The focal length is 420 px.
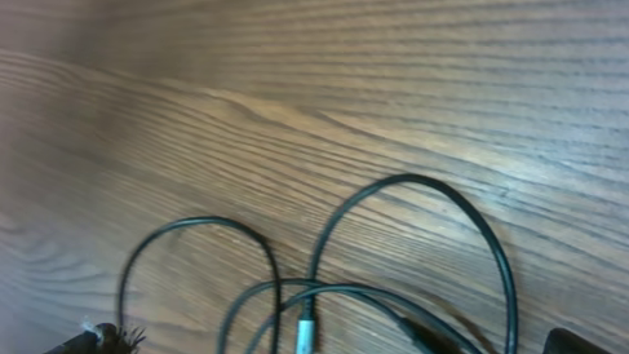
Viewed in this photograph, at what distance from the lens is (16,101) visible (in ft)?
1.450

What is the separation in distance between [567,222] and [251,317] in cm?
19.7

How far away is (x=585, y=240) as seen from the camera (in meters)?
0.186

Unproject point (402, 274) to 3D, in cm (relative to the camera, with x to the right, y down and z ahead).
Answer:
(4.9, 5.4, 22.9)

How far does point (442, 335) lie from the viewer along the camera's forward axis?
0.214 m

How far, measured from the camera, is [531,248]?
0.197 m

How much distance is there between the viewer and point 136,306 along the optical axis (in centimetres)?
33.3

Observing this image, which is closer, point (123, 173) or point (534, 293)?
point (534, 293)

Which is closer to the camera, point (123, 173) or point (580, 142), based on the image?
point (580, 142)

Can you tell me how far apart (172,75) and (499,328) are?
28.4cm

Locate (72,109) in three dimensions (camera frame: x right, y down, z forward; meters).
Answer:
(-0.217, -0.061, 0.392)

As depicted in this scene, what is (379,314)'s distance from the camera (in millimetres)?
233

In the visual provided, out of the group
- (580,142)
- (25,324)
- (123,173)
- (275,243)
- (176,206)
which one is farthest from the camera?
(25,324)

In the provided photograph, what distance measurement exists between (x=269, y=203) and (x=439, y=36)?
144 millimetres

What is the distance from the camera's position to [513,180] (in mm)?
204

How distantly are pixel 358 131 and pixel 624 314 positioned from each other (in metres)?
0.161

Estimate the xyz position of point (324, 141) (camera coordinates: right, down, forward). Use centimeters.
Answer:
(0.7, -2.2, 26.0)

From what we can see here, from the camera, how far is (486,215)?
0.686ft

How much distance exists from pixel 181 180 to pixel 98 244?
4.25 inches

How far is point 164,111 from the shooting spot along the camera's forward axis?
33.3cm

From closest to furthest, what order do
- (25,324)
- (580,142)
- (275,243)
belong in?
(580,142), (275,243), (25,324)

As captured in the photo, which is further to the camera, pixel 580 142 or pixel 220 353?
pixel 220 353

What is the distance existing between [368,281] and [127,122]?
241mm
